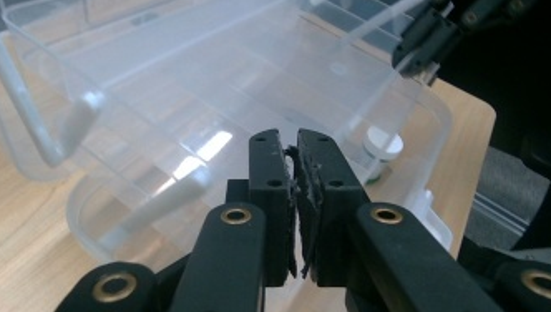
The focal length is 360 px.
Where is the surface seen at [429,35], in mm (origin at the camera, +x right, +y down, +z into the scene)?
(94, -74, 227)

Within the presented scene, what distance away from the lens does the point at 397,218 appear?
0.08m

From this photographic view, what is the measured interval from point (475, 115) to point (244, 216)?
57.3 centimetres

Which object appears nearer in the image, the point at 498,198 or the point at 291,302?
the point at 291,302

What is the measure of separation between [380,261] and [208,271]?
3.0 cm

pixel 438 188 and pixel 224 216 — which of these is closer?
pixel 224 216

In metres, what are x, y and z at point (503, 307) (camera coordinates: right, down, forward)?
(0.037, 0.025, 0.059)

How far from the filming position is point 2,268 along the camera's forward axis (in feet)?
0.89

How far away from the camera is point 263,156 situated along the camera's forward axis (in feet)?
0.33

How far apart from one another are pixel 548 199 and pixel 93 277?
1.956ft

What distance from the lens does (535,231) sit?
1.661ft

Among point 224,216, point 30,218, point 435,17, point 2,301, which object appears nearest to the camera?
point 224,216

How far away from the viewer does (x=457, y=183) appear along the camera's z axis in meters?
0.45

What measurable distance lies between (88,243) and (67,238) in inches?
4.55

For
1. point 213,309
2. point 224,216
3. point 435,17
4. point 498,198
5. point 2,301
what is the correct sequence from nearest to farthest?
point 213,309, point 224,216, point 435,17, point 2,301, point 498,198

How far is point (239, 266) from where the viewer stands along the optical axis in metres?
0.06

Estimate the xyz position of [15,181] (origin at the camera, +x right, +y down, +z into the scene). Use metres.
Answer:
(-0.240, 0.024, 0.321)

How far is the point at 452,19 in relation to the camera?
0.770 feet

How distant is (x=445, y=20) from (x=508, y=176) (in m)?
1.60

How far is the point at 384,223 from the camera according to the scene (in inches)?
2.90

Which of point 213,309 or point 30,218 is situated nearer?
point 213,309

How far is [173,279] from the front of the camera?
0.07 m
